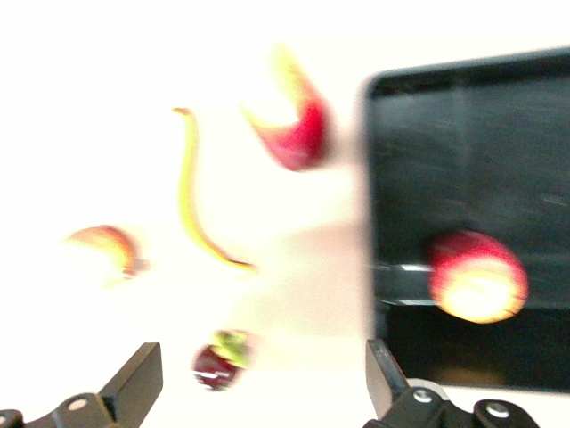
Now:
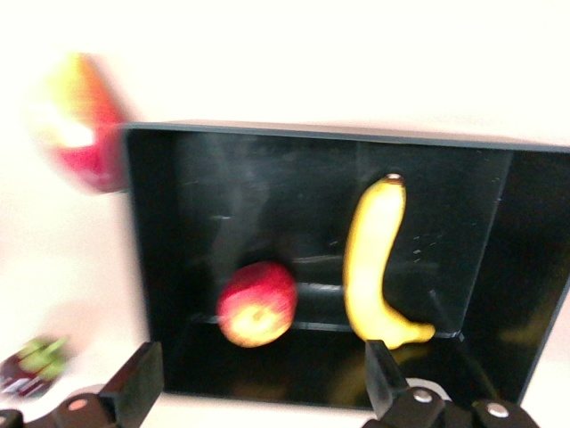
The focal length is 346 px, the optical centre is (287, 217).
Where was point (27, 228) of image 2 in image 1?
[213, 221]
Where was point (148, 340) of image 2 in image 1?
[371, 319]
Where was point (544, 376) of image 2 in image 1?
out of view
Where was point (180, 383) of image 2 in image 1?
hidden
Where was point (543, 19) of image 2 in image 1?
out of view
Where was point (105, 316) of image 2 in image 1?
[285, 308]
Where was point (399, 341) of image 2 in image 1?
out of view
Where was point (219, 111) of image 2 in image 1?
hidden
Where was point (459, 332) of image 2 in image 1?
out of view
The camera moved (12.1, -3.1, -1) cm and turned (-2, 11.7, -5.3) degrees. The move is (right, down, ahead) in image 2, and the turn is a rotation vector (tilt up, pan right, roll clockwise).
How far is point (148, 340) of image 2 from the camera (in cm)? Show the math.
Match in image 1: (371, 319)
Lens distortion: small
Corrected for the turn = (371, 319) rotated by (2, -11.7, 5.3) degrees = (290, 307)
Parallax in x = 290 - 148 = 142 px
Pixels from centre = 290 - 287 = 3 px
Depth = (focal length * move right - pixels from centre * move ahead) / parallax = (346 * 12.1 - 3 * (-1)) / 142 = (4186.6 - (-3)) / 142 = 4189.6 / 142 = 29.5 cm
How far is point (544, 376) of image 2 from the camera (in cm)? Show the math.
Match in image 1: out of view, so can't triangulate
Estimated depth ≈ 40.0 cm
